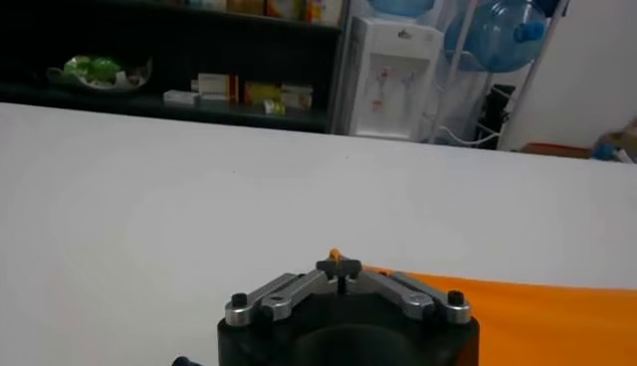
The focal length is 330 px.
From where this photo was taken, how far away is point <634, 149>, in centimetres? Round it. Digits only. 170
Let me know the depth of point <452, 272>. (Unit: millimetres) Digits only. 257
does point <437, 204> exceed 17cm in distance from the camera yes
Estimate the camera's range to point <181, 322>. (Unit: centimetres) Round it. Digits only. 19
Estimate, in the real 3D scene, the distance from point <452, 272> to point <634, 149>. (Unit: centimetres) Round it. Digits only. 212
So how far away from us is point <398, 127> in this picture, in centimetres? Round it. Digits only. 140
